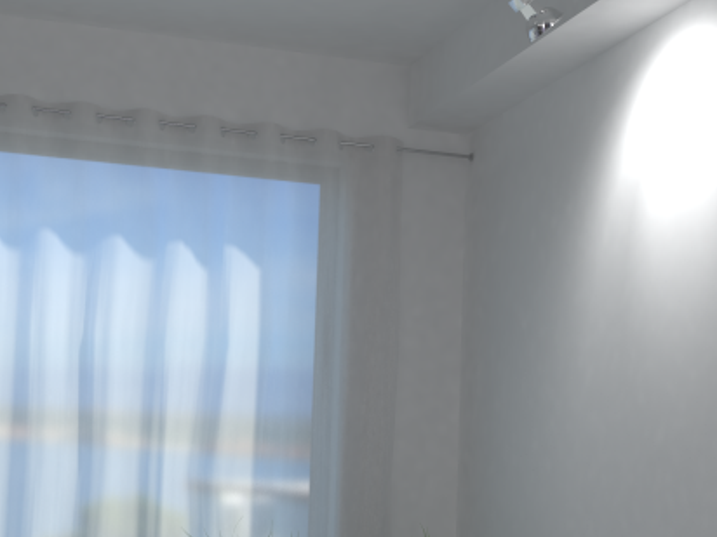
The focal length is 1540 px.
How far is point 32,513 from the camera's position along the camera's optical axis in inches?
256

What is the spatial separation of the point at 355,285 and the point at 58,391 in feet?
4.84

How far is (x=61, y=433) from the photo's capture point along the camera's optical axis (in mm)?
6569

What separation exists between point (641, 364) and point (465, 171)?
6.60 ft

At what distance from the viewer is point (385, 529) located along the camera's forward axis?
700 centimetres

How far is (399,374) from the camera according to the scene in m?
7.22

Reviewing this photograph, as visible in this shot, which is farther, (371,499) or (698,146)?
(371,499)

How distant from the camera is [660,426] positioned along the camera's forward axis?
556 cm

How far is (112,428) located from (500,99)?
223 cm

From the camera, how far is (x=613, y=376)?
5916mm

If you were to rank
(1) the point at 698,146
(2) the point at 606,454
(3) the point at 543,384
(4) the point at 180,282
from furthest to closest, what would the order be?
(4) the point at 180,282, (3) the point at 543,384, (2) the point at 606,454, (1) the point at 698,146

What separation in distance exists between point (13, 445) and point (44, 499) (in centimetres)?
27

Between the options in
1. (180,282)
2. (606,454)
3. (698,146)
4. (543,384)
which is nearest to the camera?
(698,146)

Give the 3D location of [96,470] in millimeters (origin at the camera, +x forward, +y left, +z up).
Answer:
(6623, 1140, -876)

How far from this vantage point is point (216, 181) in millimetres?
6964

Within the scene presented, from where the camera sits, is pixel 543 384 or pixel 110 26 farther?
pixel 110 26

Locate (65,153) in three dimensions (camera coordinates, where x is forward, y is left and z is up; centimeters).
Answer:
(678, 129, 50)

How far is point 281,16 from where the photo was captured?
682cm

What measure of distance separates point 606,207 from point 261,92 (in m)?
1.88

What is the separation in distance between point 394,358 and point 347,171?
0.90 metres

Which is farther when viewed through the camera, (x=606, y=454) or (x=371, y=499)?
(x=371, y=499)

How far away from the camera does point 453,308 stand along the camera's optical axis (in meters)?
7.36

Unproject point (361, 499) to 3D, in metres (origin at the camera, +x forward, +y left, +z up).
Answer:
(6.96, -0.01, -1.05)
